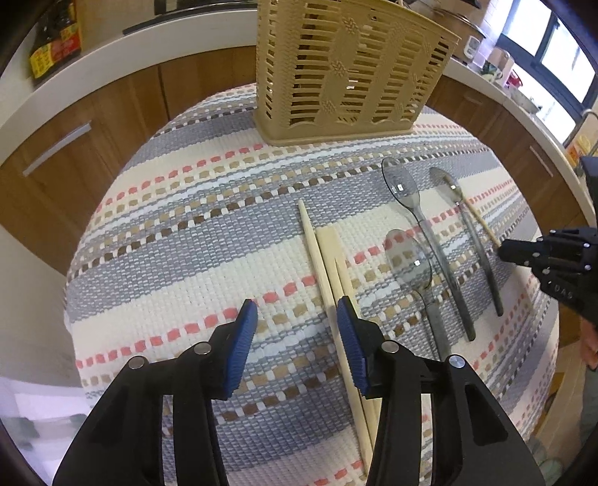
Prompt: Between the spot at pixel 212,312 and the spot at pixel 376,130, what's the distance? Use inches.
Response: 8.9 in

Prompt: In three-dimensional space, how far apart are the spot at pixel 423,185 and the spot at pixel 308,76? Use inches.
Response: 5.7 in

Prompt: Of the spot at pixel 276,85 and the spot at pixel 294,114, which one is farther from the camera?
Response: The spot at pixel 294,114

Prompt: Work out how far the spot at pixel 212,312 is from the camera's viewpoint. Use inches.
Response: 4.9 in

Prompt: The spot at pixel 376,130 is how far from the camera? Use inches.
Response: 8.3 in

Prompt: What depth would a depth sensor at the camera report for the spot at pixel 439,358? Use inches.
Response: 5.0 in

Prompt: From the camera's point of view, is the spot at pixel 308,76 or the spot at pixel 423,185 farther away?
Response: The spot at pixel 423,185

